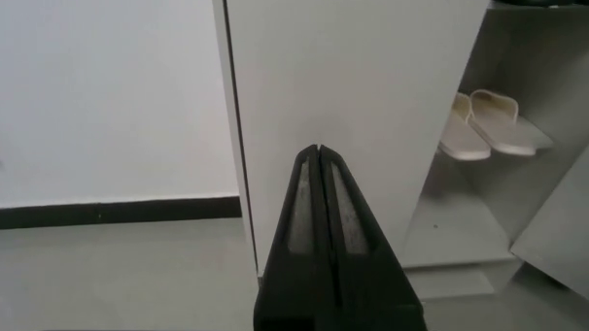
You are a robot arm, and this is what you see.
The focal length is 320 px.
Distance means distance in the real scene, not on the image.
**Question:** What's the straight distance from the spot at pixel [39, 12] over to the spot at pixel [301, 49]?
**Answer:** About 42.3cm.

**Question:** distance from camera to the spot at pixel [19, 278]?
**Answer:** 60.4cm from the camera.

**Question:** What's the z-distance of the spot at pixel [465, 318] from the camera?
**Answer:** Estimated at 56.1cm.

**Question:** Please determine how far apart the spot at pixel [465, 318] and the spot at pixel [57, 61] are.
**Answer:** About 79.8cm apart.

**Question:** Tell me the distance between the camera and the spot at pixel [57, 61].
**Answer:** About 48.5cm.

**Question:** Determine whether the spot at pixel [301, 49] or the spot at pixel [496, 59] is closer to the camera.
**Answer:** The spot at pixel [301, 49] is in front.

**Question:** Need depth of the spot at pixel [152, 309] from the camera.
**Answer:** Around 56.1cm.

